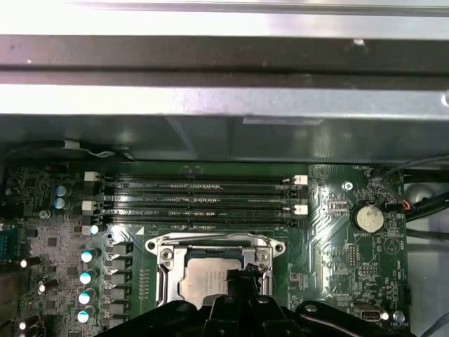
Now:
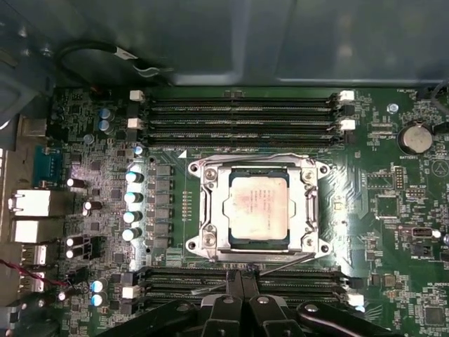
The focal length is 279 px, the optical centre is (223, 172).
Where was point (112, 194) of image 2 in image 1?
[69, 271]
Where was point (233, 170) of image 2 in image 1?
[189, 250]
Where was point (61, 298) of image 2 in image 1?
out of view
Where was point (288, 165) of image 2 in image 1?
[244, 244]
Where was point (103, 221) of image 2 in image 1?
[59, 299]
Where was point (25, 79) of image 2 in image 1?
out of view
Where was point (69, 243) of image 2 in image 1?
[22, 327]
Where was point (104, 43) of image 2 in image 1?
[52, 140]
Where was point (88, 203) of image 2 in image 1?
[42, 285]
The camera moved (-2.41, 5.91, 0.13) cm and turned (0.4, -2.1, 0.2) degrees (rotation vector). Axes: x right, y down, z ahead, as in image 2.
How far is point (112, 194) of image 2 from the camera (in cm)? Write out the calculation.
Match in image 1: (69, 271)
Lens distortion: small
With the camera's turn undone = (69, 271) rotated by (-0.4, 2.1, -0.2) degrees = (82, 272)
Parallax in y = 272 - 194 = 78 px
Pixels from centre = 272 - 172 = 100 px
Depth = (focal length * move down - pixels from centre * move ahead) / parallax = (279 * 5.91 - 100 * 0.13) / 78 = (1648.89 - 13) / 78 = 1635.89 / 78 = 21.0 cm
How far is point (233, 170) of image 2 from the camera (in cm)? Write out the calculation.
Match in image 1: (189, 250)
Lens distortion: small
With the camera's turn undone = (189, 250) rotated by (-0.4, 2.1, -0.2) degrees = (200, 252)
Parallax in y = 252 - 170 = 82 px
Pixels from centre = 252 - 172 = 80 px
Depth = (focal length * move down - pixels from centre * move ahead) / parallax = (279 * 5.91 - 80 * 0.13) / 82 = (1648.89 - 10.4) / 82 = 1638.49 / 82 = 20.0 cm
